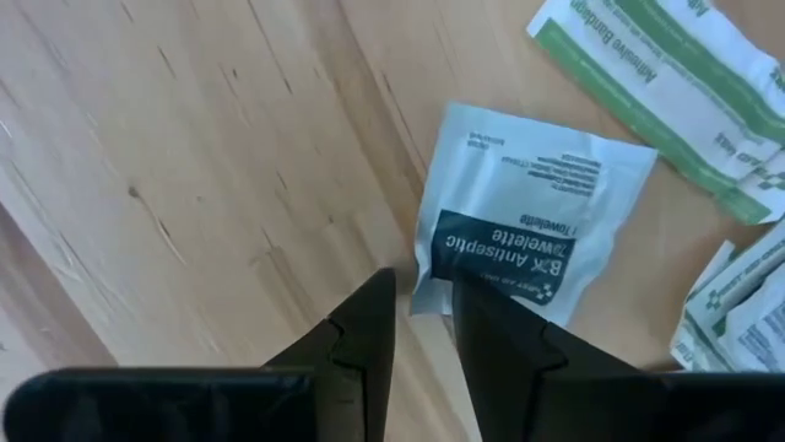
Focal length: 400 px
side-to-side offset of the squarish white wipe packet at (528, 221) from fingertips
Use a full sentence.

Taken left-right from the claw, the squarish white wipe packet at (528, 221) is located 25 millimetres right.

